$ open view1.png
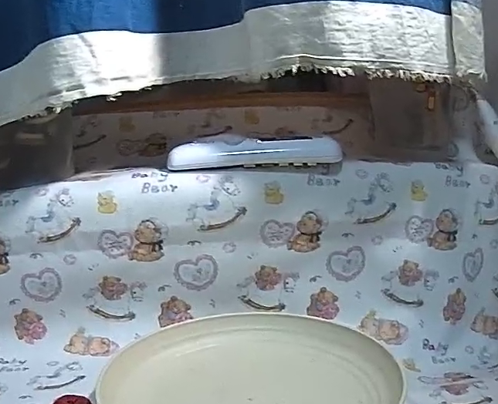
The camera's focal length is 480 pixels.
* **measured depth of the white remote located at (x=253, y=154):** 37.6 centimetres
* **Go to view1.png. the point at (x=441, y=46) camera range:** 33.3 centimetres
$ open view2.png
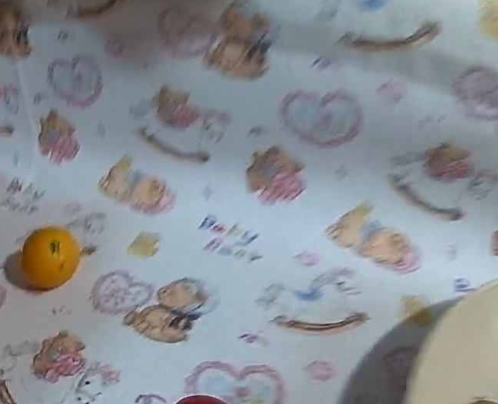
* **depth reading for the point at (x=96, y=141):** 26.2 centimetres
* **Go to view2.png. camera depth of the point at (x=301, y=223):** 24.2 centimetres
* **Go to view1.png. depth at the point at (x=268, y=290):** 40.6 centimetres
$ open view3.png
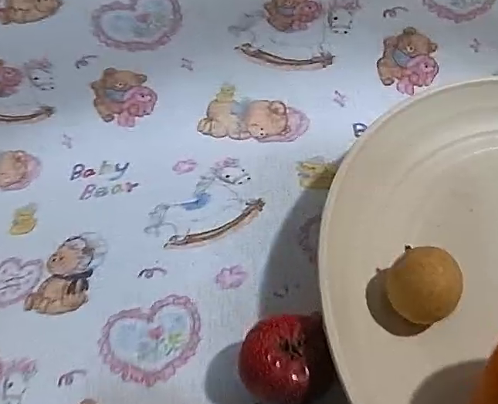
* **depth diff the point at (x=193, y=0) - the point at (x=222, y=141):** -3.8 centimetres
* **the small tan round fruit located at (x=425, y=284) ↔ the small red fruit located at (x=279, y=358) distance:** 4.6 centimetres
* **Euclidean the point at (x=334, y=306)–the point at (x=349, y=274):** 1.9 centimetres
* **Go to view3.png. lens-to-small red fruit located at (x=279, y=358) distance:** 11.9 centimetres
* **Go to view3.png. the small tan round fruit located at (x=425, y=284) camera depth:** 12.5 centimetres
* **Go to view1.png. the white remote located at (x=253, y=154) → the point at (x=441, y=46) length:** 17.4 centimetres
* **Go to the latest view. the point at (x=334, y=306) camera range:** 12.0 centimetres
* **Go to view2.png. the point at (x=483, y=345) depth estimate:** 16.6 centimetres
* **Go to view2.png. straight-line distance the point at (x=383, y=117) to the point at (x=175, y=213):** 11.9 centimetres
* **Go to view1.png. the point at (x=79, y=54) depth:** 29.7 centimetres
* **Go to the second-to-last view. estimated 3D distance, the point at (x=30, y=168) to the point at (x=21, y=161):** 1.0 centimetres
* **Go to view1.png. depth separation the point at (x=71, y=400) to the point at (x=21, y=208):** 9.7 centimetres
